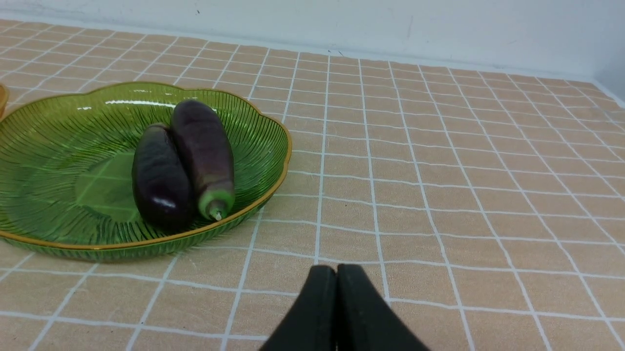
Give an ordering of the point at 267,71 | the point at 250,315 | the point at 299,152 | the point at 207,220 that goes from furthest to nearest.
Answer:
the point at 267,71, the point at 299,152, the point at 207,220, the point at 250,315

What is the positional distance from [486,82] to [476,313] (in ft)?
1.422

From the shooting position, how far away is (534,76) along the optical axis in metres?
0.676

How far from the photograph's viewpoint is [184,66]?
591 mm

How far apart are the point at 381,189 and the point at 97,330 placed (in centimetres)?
25.0

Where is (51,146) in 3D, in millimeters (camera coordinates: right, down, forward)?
(-238, -33, 391)

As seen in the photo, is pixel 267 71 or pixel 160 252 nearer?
pixel 160 252

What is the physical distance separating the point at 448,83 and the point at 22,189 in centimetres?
52.0

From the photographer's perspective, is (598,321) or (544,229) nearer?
(598,321)

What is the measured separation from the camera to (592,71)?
712 millimetres

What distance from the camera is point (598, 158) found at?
48.9 centimetres

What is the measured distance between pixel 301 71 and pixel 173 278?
387 millimetres

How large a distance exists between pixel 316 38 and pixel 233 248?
0.472 metres

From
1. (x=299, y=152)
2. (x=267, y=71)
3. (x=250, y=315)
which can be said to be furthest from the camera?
(x=267, y=71)

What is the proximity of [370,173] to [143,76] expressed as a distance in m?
0.323

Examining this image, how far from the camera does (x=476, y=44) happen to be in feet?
2.282

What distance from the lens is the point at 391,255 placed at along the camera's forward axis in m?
0.337

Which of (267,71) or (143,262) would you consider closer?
(143,262)

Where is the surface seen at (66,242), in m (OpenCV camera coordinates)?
(-0.178, 0.041, 0.311)

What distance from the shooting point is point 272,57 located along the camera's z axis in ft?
2.117

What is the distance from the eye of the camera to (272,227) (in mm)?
348

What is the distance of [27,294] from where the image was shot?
27.6cm

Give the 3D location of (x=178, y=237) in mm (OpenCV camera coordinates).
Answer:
(-93, 35, 288)
